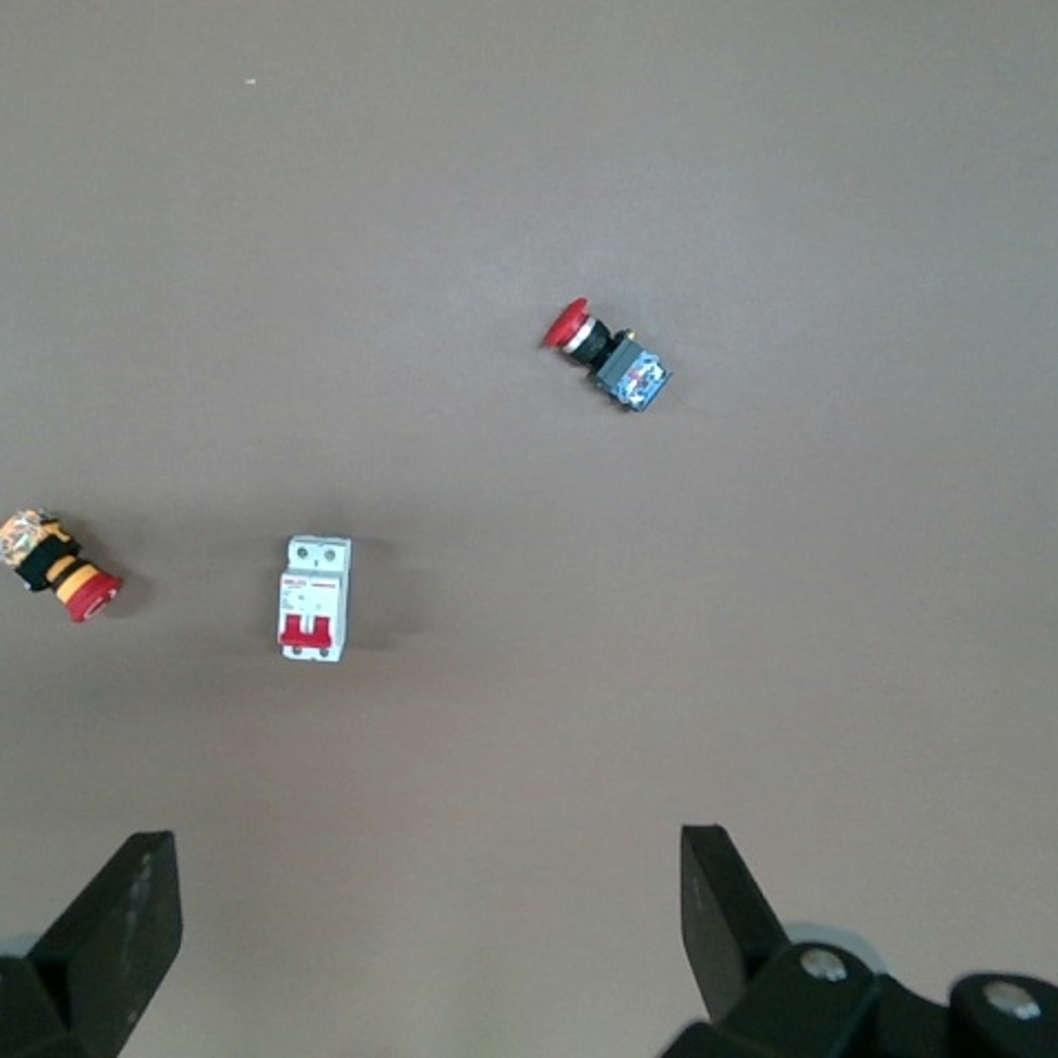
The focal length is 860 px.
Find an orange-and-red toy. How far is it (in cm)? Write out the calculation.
Pixel: (31, 541)
Edges: (10, 521), (100, 608)
Span in the image = √((100 - 10)² + (608 - 521)²) = 125 px
Actual span ≈ 7.9 cm
Depth = focal length · actual span / span in the image = 860 · 7.9 / 125 = 54.4 cm
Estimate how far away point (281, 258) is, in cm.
54.9
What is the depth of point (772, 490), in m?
0.59
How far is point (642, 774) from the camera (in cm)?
61.7
